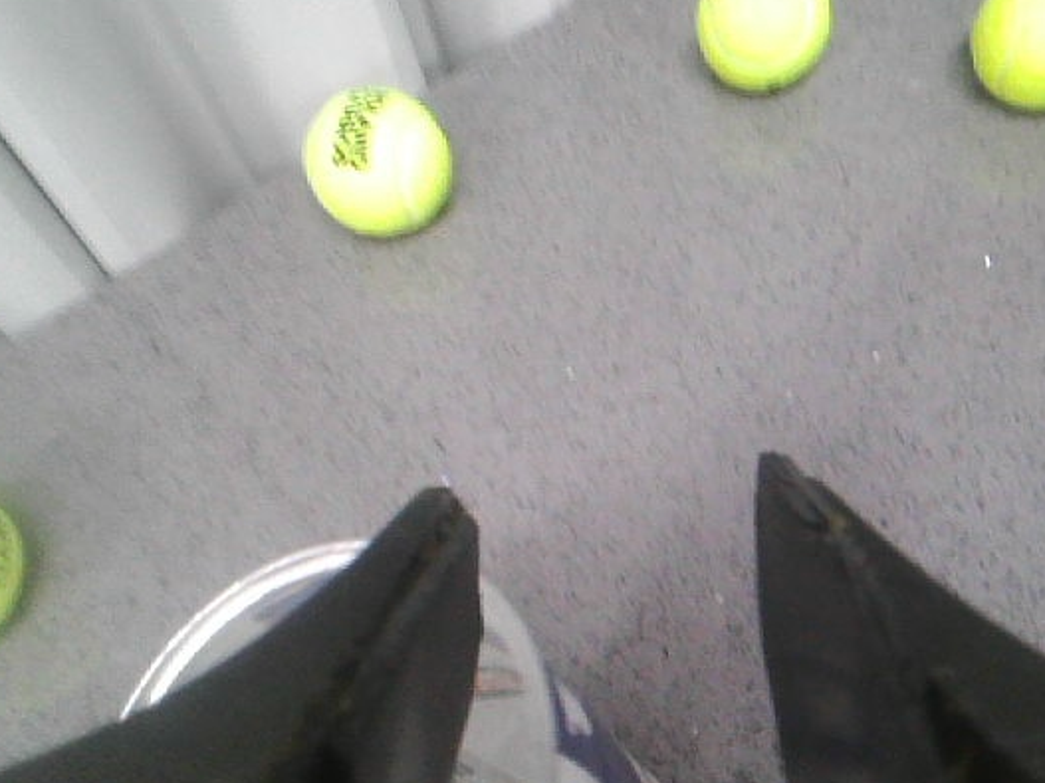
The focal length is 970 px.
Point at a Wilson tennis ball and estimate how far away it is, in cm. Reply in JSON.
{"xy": [377, 149], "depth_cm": 45.6}
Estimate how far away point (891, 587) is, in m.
0.091
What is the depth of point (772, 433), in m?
0.414
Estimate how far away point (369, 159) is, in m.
0.455
